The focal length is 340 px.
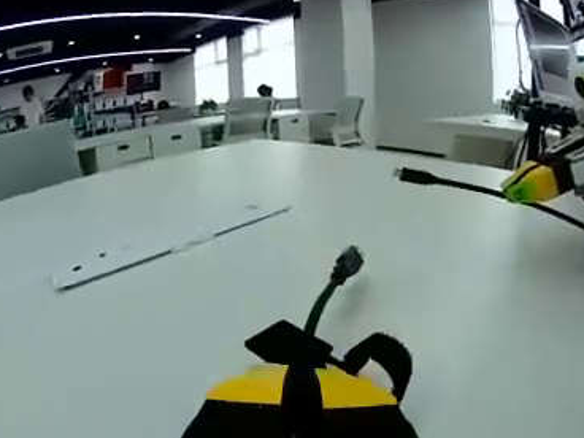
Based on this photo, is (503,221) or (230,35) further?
(230,35)

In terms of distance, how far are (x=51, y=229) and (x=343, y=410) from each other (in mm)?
493

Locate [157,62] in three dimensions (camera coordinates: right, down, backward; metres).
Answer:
(-2.726, -3.144, -5.882)

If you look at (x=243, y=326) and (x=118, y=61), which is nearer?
(x=243, y=326)

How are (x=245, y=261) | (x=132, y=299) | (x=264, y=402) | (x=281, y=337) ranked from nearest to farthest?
(x=264, y=402) → (x=281, y=337) → (x=132, y=299) → (x=245, y=261)

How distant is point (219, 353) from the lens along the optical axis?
0.628ft

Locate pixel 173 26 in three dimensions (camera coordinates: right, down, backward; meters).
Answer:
(-2.259, -3.646, -5.336)

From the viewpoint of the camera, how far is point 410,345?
18.8cm

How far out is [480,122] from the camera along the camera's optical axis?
1863 mm

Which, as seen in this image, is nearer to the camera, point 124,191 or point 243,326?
point 243,326

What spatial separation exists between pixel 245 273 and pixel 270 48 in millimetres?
6172

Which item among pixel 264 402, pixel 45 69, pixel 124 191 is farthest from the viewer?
pixel 45 69

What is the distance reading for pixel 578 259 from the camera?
0.244 meters

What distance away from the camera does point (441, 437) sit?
12.1 cm

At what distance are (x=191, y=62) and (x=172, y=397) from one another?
21.976ft

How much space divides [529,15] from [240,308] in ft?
2.590

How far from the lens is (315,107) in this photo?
441.4cm

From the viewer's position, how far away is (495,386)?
0.467 feet

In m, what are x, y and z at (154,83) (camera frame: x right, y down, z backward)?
(-2.182, -2.133, -4.692)

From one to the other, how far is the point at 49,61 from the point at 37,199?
641.3 cm

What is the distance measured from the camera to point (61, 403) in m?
0.137

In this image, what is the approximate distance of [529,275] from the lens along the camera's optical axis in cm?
23.8

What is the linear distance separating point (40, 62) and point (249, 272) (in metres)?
7.088
